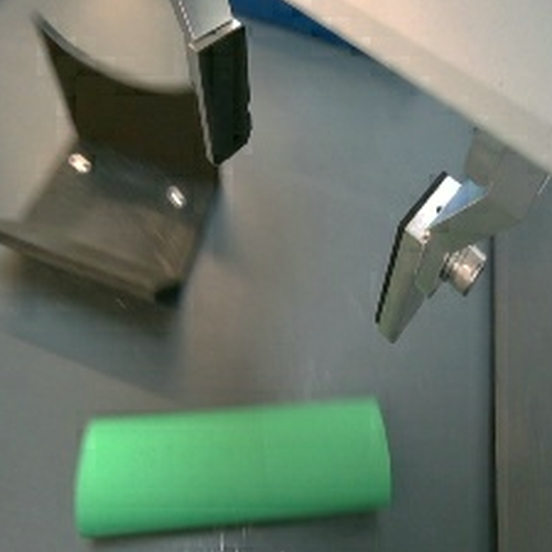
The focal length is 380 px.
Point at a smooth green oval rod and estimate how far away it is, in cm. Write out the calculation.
Pixel: (317, 460)
Edge pixels: (77, 480), (385, 451)
Span in the image = √((385 − 77)² + (480 − 451)²) = 309 px
Physical span ≈ 14.8 cm
Distance from the camera = focal length × physical span ÷ span in the image = 380 × 14.8 ÷ 309 = 18.2 cm
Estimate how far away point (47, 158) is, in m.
0.295
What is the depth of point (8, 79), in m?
0.329
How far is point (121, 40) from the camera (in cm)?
36.4
